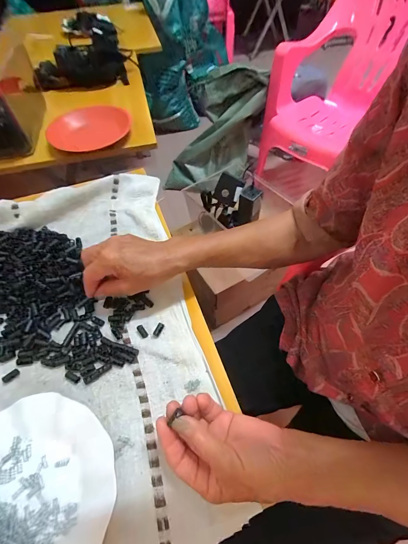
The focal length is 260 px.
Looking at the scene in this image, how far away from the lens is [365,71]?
1.04 metres

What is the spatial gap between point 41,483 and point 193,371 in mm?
197

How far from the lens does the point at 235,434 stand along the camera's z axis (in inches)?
9.86

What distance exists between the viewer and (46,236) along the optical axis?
0.44 metres

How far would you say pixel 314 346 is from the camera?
36.7 centimetres

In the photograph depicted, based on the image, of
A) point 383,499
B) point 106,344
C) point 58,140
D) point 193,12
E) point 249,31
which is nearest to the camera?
point 383,499

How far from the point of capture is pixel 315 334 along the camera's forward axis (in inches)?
14.70

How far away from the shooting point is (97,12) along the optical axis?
1100 millimetres

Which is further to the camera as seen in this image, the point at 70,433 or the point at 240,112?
the point at 240,112

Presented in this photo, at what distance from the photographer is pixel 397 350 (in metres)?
0.24

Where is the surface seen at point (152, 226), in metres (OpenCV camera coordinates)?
(-0.091, -0.079, 0.467)

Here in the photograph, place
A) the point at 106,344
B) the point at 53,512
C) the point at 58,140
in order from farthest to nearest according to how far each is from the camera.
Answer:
the point at 58,140, the point at 106,344, the point at 53,512

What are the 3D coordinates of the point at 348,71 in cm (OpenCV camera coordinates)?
(56.0, -77.4, 106.3)

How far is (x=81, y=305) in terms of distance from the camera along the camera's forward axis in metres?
0.38

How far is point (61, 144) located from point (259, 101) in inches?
30.37

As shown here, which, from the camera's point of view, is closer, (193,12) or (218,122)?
(218,122)

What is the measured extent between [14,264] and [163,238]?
0.23 m

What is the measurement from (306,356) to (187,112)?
159.4cm

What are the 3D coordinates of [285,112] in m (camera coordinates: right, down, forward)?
(0.316, -0.614, 1.053)

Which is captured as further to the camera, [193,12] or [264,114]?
[193,12]

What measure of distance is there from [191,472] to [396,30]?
143.2 cm

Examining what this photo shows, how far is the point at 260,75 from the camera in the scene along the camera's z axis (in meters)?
1.02

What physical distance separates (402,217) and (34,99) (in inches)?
37.52
